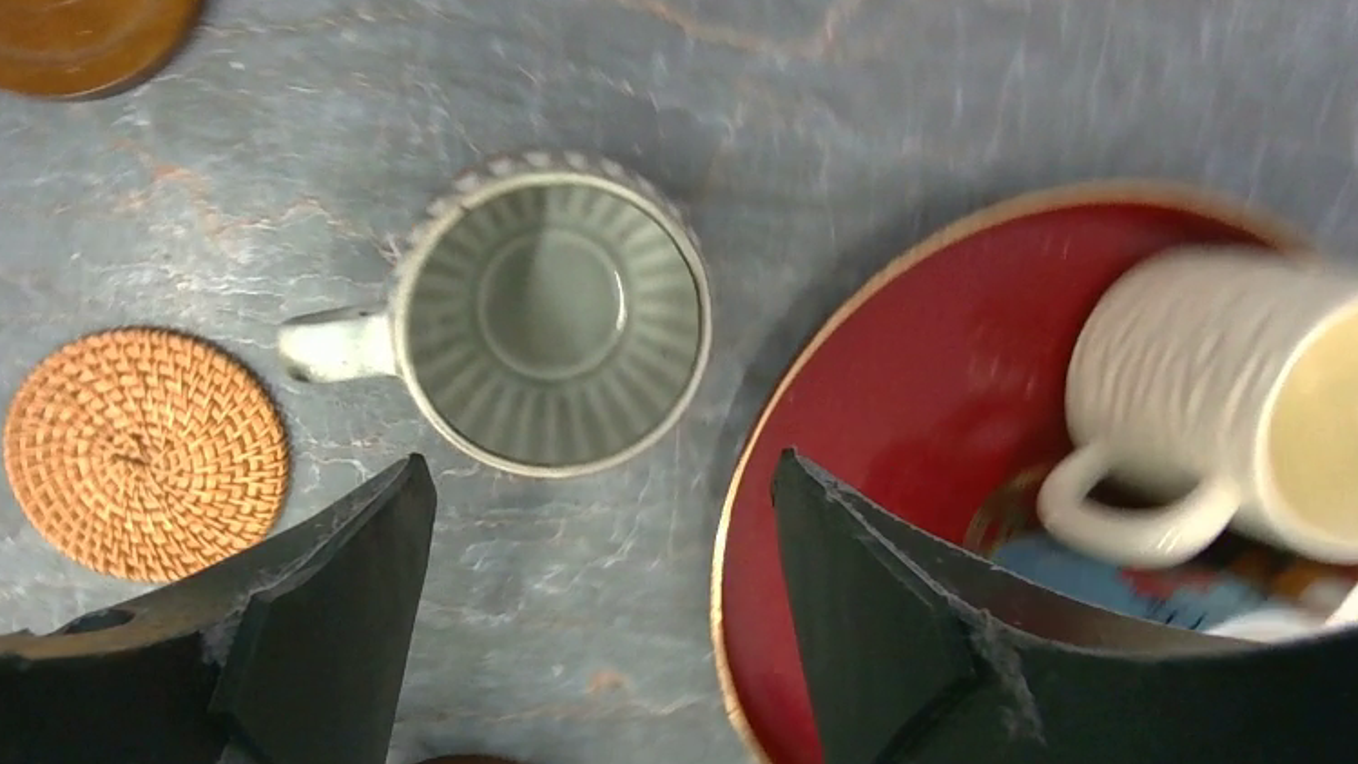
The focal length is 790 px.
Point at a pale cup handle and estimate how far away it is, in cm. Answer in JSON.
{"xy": [334, 342], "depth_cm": 21.4}
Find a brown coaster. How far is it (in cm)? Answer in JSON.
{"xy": [147, 445], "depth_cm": 28.7}
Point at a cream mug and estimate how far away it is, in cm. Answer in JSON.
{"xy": [1226, 365], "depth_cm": 25.2}
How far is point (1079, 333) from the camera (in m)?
0.32
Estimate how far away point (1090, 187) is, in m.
0.31
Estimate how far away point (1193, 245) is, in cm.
30.7
